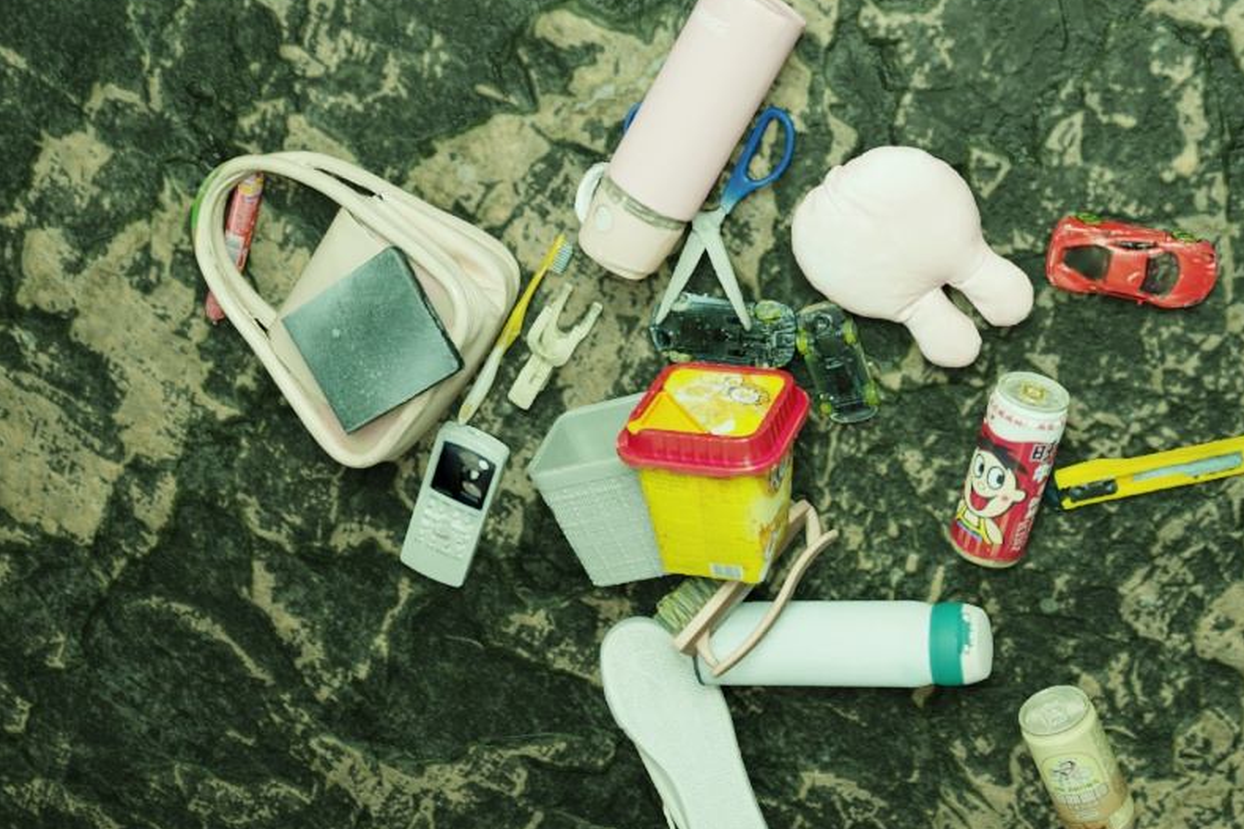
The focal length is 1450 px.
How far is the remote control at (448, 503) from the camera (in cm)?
116.5
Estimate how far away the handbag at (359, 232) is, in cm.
105.7
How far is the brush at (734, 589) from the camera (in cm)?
107.7
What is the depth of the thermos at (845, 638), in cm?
111.1
